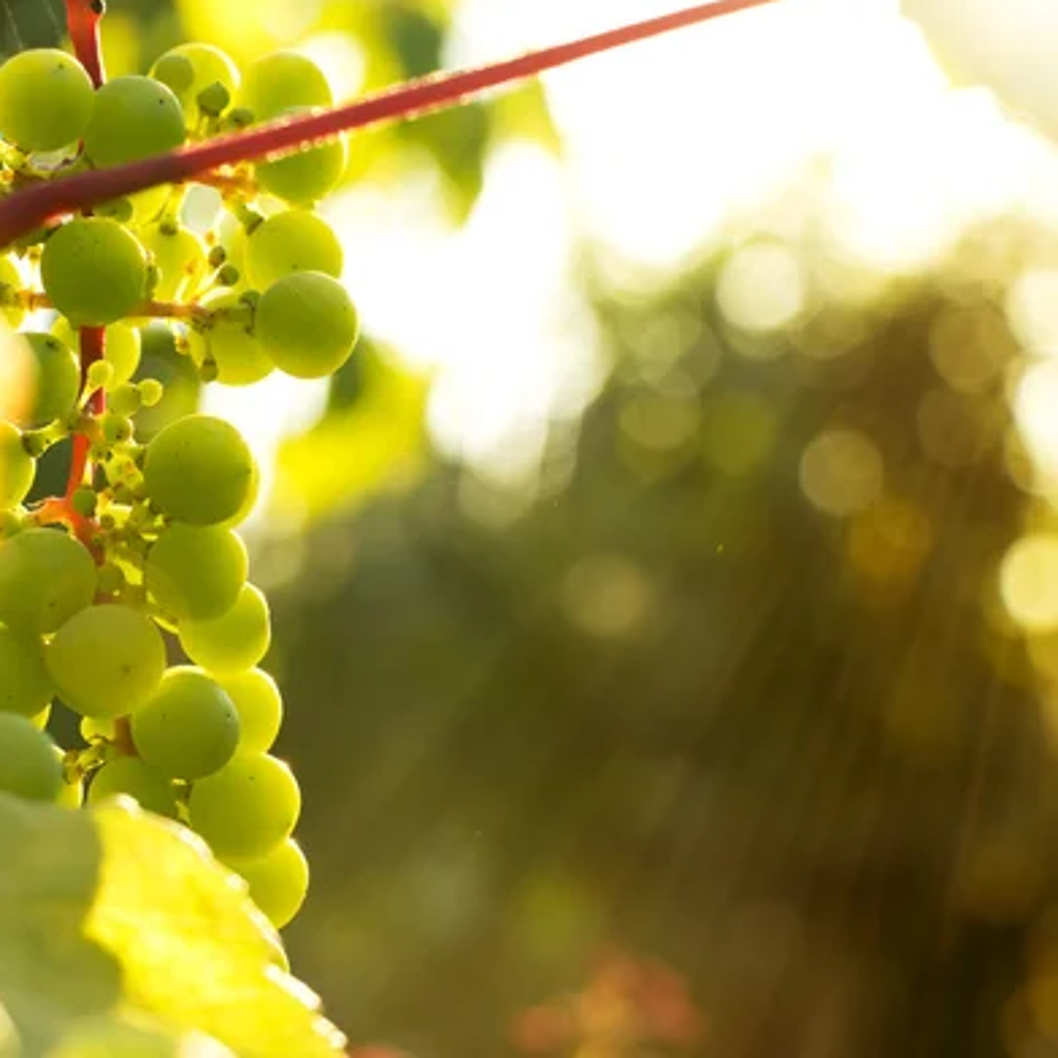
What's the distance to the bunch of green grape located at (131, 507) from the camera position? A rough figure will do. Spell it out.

thirty-five centimetres

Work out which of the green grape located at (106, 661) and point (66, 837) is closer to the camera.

point (66, 837)

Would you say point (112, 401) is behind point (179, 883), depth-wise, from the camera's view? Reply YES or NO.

YES

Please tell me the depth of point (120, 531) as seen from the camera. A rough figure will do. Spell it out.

thirty-five centimetres

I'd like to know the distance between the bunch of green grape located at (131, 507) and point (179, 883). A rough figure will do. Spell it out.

twelve centimetres

